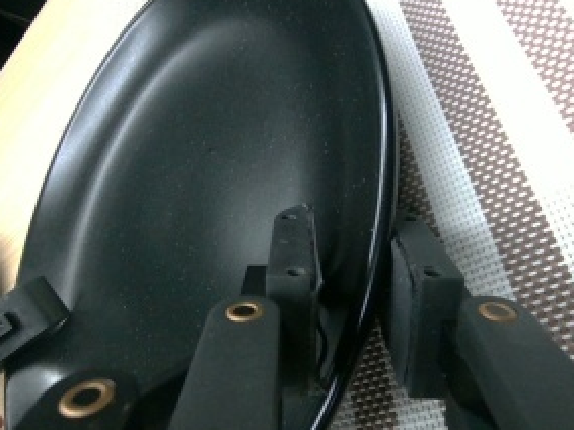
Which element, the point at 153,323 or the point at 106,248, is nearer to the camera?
the point at 153,323

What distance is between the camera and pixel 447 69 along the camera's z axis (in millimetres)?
125

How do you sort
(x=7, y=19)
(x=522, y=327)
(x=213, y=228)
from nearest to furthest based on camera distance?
(x=522, y=327) → (x=213, y=228) → (x=7, y=19)

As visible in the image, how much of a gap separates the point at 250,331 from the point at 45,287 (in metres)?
0.174

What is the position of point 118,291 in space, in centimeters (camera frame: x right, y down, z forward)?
(-7.5, 3.4, 20.0)

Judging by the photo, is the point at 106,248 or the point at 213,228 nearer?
the point at 213,228

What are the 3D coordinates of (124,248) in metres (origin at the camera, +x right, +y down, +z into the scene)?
(-0.075, 0.015, 0.207)

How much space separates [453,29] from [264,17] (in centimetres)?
7.4

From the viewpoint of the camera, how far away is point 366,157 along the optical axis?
9.0 cm

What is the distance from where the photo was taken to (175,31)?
212mm

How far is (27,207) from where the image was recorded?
13.59 inches

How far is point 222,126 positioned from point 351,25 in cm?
8.8

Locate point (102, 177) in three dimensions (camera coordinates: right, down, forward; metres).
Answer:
(-0.097, -0.020, 0.235)

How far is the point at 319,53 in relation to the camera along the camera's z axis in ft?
0.426

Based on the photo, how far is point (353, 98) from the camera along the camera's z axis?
10.0cm

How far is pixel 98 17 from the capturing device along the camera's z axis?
1.182ft

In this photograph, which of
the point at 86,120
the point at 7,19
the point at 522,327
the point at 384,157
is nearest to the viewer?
the point at 522,327

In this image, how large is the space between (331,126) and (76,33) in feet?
1.189

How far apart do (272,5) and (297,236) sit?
0.116 metres

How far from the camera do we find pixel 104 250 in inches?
8.58

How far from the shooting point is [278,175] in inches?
5.62

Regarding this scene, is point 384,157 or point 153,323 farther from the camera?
point 153,323

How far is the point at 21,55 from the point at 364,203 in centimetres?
58.3
